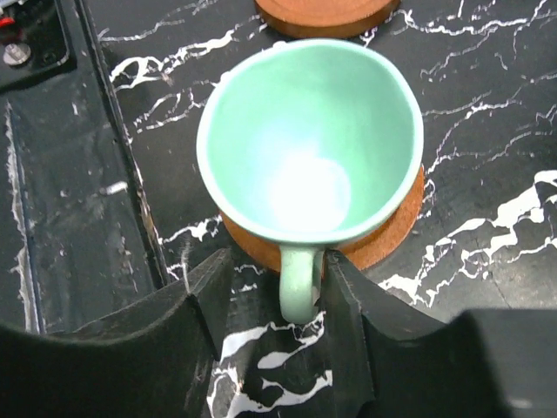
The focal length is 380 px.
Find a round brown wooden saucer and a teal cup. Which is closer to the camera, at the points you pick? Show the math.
Round brown wooden saucer: pixel (301, 17), depth ≈ 24.9 cm
Teal cup: pixel (312, 126), depth ≈ 19.0 cm
Compare the depths: 19.0 < 24.9
Closer to the camera: teal cup
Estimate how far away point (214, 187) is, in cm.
13.7
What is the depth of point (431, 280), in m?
0.183
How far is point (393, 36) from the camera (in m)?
0.250
